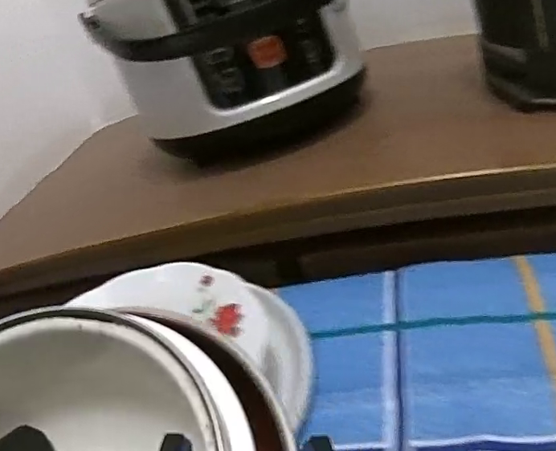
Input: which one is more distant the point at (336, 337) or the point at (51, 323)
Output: the point at (336, 337)
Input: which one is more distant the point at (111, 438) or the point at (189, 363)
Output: the point at (111, 438)
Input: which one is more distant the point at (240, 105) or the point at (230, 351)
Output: the point at (240, 105)
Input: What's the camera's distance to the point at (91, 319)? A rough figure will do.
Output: around 0.12 meters
